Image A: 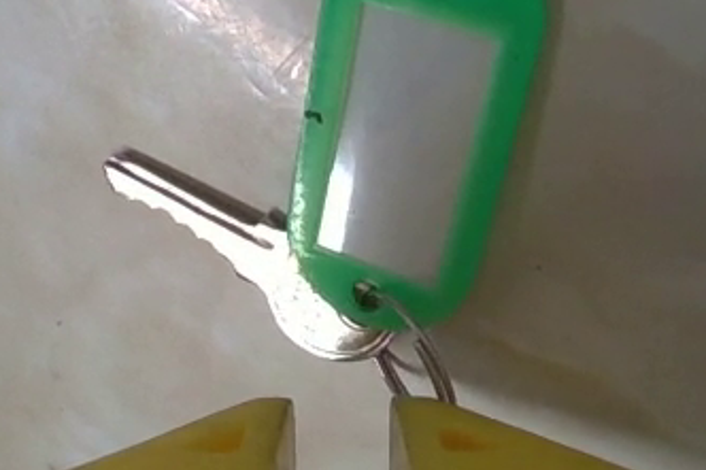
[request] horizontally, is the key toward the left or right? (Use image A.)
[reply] left
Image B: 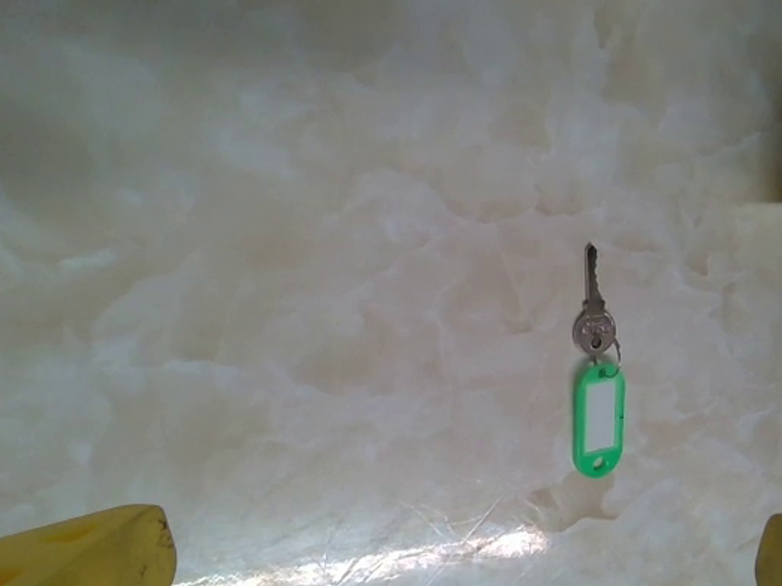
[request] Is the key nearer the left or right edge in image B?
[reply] right
